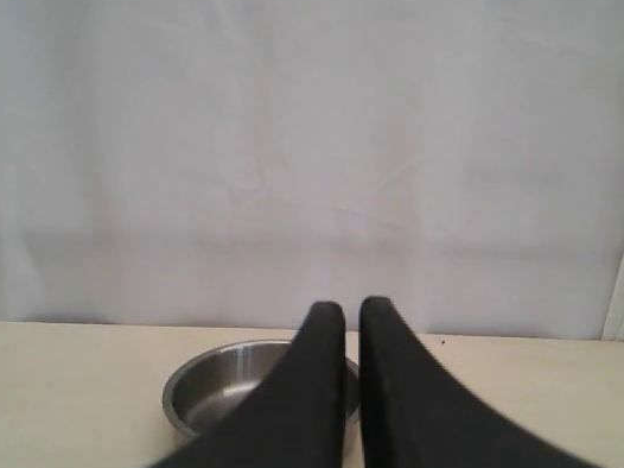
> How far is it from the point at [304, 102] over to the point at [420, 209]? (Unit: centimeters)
18.1
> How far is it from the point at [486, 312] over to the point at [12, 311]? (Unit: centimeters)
57.6
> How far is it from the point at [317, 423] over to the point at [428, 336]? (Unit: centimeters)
67.3
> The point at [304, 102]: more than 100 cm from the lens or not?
no
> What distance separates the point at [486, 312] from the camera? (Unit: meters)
0.720
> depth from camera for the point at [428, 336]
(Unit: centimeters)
72.2
